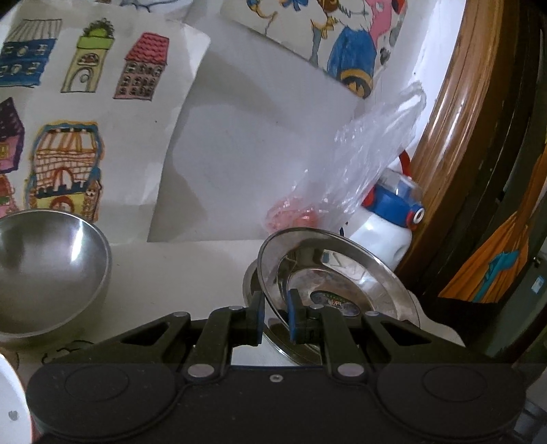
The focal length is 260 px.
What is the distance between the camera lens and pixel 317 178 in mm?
283

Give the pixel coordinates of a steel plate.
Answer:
[335,270]

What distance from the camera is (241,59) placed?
0.205 meters

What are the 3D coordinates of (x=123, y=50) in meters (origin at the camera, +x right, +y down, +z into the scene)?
(-0.125, -0.152, 0.139)

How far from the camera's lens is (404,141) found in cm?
24.6

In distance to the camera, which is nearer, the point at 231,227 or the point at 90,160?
the point at 90,160

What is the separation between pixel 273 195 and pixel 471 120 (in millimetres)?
339

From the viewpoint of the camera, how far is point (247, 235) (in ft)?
1.105

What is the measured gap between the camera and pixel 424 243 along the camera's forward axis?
0.395 metres

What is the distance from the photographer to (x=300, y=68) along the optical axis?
244 millimetres

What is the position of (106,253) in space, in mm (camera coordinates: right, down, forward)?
(-117, 12, 148)

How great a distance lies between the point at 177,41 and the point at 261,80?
0.100 m

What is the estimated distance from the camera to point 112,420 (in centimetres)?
3.5

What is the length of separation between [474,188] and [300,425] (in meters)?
0.619

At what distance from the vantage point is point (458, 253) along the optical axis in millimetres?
534

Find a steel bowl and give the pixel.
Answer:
(51,266)

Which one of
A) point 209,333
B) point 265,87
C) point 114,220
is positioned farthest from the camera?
point 265,87

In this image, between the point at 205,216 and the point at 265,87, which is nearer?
the point at 265,87

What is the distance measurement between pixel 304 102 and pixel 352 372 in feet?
0.966
